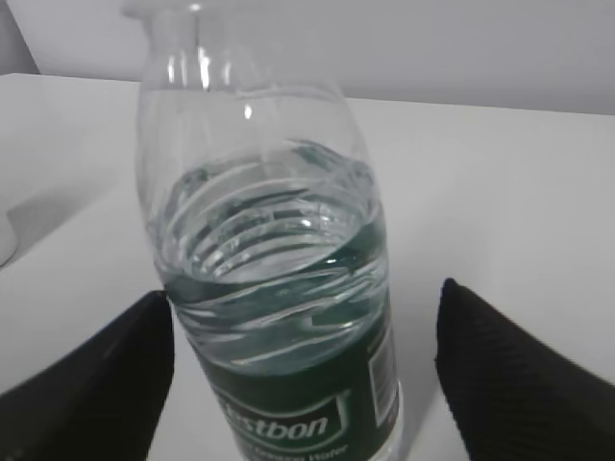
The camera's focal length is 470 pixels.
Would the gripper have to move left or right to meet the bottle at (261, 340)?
I'd say left.
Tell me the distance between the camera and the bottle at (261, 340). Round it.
4 inches.
